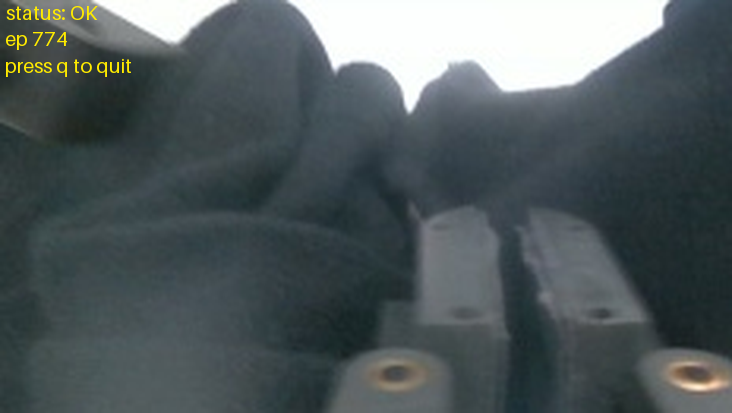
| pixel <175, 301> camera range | 91 mm. |
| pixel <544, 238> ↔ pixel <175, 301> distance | 50 mm. |
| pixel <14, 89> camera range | 107 mm. |
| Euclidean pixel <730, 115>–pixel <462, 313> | 49 mm. |
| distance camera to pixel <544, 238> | 94 mm. |
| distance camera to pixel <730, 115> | 91 mm. |
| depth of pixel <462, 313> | 76 mm. |
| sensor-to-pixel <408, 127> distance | 152 mm. |
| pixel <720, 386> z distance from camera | 62 mm. |
